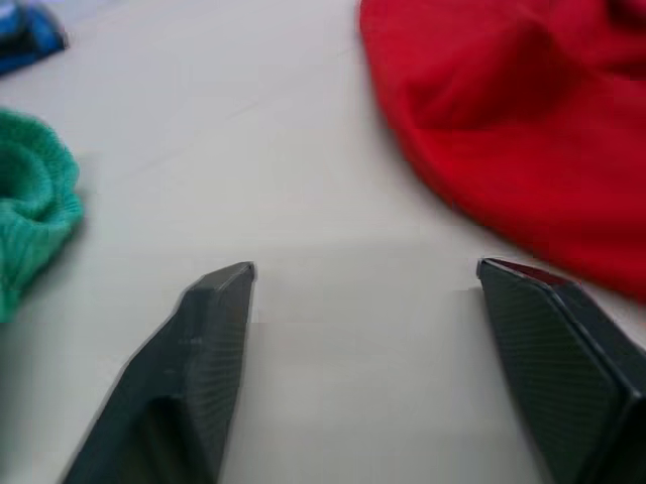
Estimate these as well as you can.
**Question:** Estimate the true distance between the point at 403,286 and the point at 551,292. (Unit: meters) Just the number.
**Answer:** 0.04

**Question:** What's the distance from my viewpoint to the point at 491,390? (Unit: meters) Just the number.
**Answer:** 0.09

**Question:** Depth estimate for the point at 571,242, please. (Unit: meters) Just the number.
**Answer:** 0.10

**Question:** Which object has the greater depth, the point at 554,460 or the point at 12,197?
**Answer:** point at 12,197

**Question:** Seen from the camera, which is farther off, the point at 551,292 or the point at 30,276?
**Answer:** point at 30,276

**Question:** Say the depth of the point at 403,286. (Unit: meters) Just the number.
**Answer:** 0.11

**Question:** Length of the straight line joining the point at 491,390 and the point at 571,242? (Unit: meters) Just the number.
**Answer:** 0.04

